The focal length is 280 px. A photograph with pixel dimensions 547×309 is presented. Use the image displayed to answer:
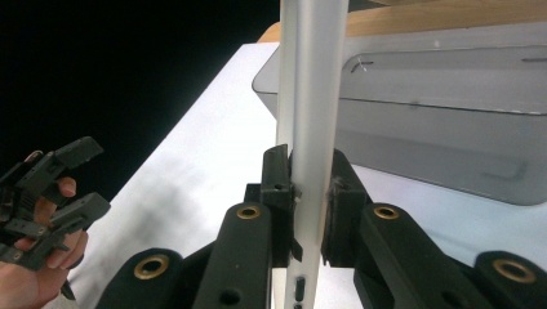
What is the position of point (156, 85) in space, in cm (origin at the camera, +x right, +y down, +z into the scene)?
(-34.6, -20.4, 83.2)

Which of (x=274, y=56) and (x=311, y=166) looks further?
(x=274, y=56)

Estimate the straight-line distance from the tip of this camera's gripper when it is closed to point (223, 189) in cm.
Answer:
25.1

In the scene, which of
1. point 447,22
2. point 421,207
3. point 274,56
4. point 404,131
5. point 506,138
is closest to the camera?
point 506,138

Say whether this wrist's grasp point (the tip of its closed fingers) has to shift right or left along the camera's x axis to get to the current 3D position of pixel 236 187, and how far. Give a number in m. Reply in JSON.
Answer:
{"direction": "left", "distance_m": 0.053}

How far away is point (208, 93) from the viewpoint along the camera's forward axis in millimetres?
527

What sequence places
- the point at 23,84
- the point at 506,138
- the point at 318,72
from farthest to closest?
1. the point at 23,84
2. the point at 506,138
3. the point at 318,72

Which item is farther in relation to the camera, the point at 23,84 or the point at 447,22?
the point at 23,84

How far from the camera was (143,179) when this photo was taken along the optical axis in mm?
459

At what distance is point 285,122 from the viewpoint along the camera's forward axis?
0.545 ft

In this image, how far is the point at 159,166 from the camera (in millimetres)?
458

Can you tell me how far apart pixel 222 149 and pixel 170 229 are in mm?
126

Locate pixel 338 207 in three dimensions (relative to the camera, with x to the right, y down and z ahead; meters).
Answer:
(0.019, 0.015, 0.080)

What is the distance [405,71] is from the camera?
31.7 cm

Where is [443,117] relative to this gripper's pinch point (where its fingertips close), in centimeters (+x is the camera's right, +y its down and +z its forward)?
(8.8, -2.7, 4.6)

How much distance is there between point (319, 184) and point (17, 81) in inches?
31.24

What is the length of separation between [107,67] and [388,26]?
68.5 centimetres

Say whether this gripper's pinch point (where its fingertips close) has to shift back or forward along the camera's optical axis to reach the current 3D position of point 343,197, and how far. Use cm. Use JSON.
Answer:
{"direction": "back", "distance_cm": 3.3}

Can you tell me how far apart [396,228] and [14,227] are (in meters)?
0.302

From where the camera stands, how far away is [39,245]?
224 millimetres

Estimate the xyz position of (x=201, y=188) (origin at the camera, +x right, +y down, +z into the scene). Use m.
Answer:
(-0.094, 0.046, 0.373)

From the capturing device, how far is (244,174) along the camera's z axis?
34.8cm

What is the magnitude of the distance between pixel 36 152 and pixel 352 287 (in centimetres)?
35.1

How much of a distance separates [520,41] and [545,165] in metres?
0.184

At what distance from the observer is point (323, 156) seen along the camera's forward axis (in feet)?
0.255

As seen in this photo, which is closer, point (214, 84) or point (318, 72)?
point (318, 72)

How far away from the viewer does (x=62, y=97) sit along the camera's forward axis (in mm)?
667
